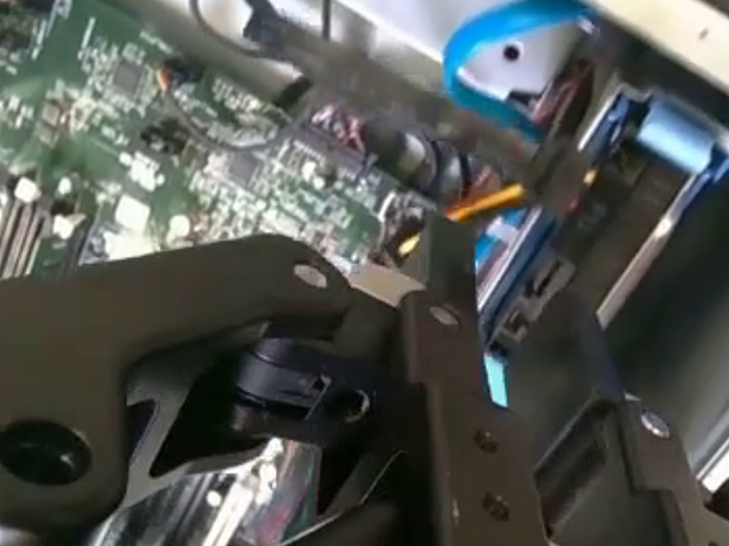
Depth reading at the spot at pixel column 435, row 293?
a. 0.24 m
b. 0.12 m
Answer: b.
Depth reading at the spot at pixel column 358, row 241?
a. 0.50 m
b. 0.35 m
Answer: b.
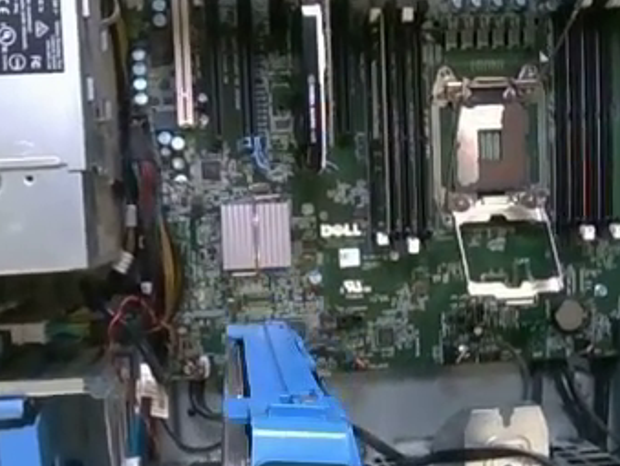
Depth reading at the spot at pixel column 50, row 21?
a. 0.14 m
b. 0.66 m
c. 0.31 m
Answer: c.
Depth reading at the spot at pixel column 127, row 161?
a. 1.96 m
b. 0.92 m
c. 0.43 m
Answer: c.
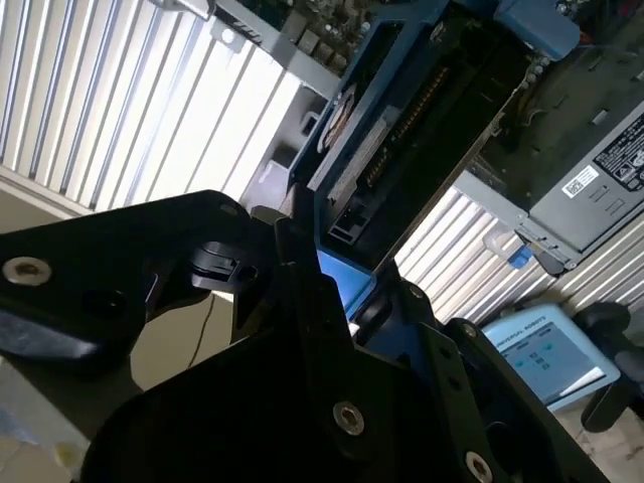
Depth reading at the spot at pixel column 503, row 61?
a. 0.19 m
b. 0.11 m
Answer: b.
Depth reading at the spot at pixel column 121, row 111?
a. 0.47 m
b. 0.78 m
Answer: a.
